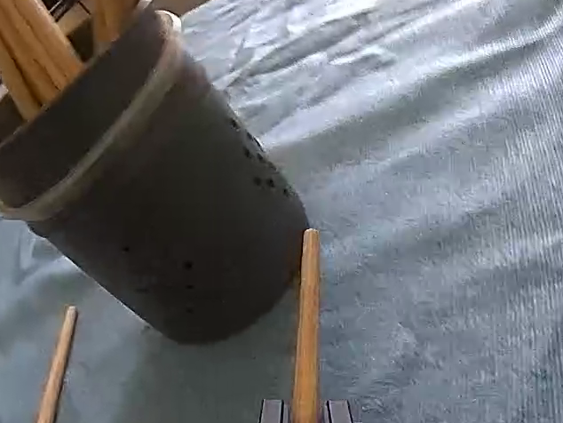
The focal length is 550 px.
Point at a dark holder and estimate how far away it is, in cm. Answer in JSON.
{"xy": [139, 175], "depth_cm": 14.1}
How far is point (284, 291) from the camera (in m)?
0.19
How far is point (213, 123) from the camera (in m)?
0.16
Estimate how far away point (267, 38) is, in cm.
33.8
